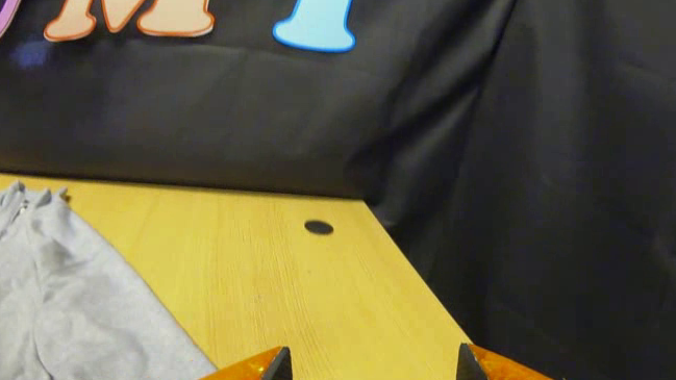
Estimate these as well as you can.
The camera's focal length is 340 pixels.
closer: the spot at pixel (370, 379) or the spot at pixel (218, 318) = The spot at pixel (370, 379)
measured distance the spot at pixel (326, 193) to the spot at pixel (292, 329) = 43 cm
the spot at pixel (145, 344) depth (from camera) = 26 cm
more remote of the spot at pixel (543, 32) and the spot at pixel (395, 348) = The spot at pixel (543, 32)
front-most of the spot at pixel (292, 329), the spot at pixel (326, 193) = The spot at pixel (292, 329)
